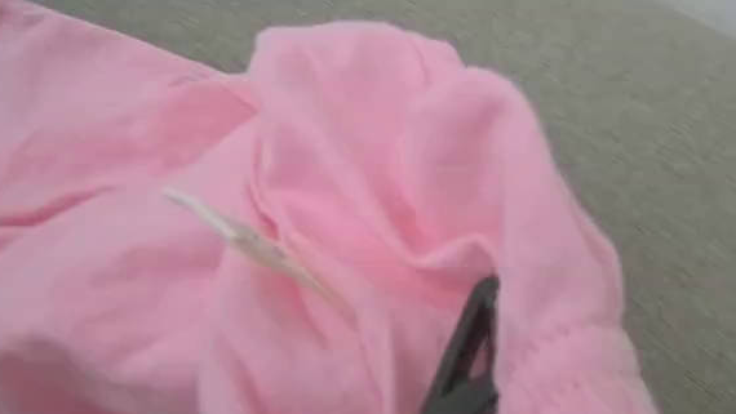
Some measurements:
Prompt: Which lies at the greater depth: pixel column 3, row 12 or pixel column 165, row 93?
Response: Pixel column 3, row 12.

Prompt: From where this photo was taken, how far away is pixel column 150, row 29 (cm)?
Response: ~33.0 cm.

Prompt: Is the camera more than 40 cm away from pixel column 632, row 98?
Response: No.

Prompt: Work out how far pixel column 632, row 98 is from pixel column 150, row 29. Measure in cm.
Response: ~23.2 cm.

